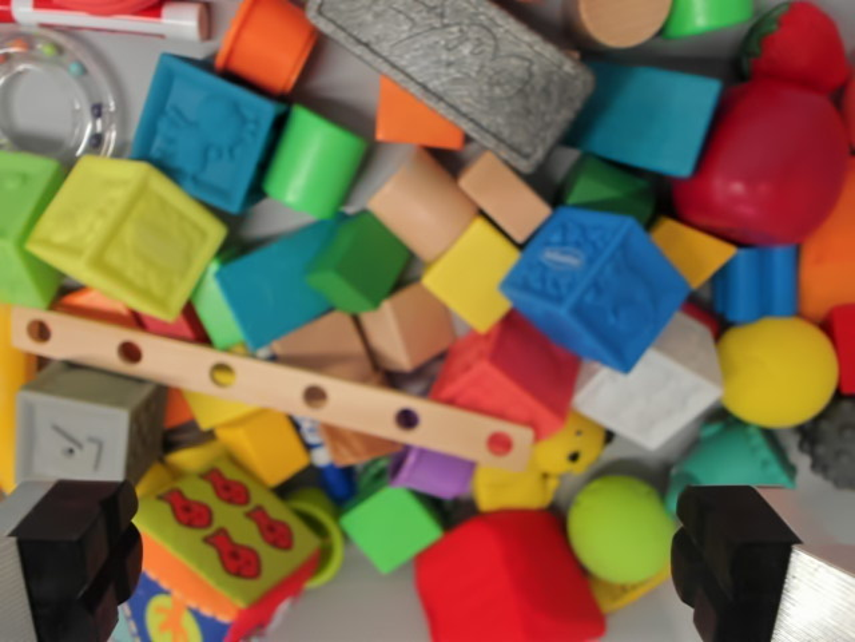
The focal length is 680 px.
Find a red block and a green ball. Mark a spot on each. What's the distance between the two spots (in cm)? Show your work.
Red block: at (502, 578), depth ≈ 36.8 cm
Green ball: at (619, 522), depth ≈ 38.0 cm
Gap in the image plane ≈ 7.1 cm
Depth gap = 38.0 − 36.8 = 1.2 cm
Distance = √(gap in the image plane² + depth gap²) = √(7.1² + 1.2²) = 7.2 cm
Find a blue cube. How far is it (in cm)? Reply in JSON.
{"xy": [592, 281], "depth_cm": 29.6}
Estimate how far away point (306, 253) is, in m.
0.359
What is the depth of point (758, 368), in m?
0.347
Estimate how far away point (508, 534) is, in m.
0.383
